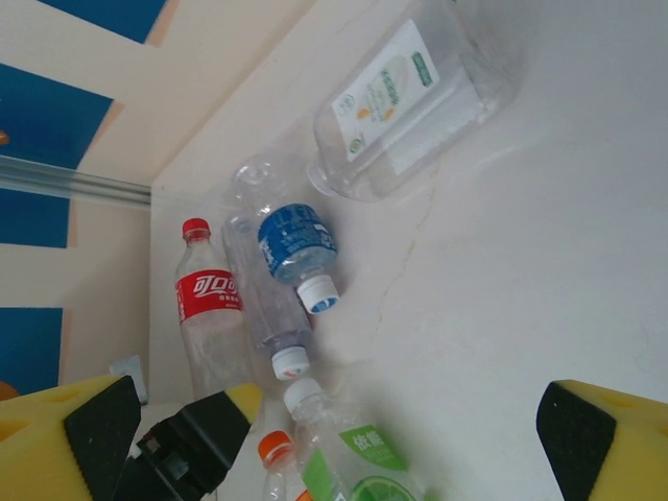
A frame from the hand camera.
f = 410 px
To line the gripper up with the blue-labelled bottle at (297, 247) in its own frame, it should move 3.2 cm to the left and 8.1 cm down.
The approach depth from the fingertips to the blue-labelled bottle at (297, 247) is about 24.0 cm.
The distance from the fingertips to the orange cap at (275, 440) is 31.2 cm.
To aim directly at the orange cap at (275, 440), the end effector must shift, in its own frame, down.
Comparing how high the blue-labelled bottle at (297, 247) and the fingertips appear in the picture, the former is higher.
